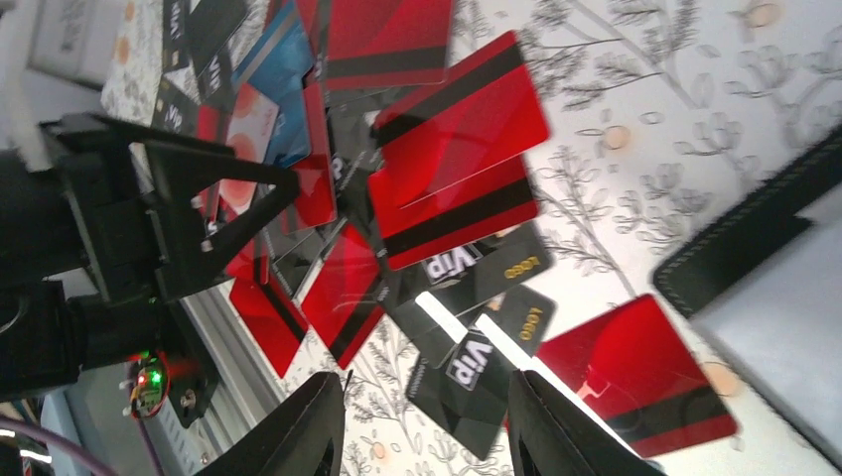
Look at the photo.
(1) Does the glossy red card at pixel (x=621, y=359) measure less than 2.1 centimeters from side to side? Return JSON.
Solution: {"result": false}
(2) Next: the black VIP card at pixel (x=177, y=35) or the glossy red card at pixel (x=621, y=359), which is closer to the camera? Return JSON.
Solution: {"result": "glossy red card"}
(3) Judging from the image, how far is the glossy red card at pixel (x=621, y=359) from the black VIP card at pixel (x=177, y=35)? (Unit: centimetres) Return JSON.
Solution: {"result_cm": 42}
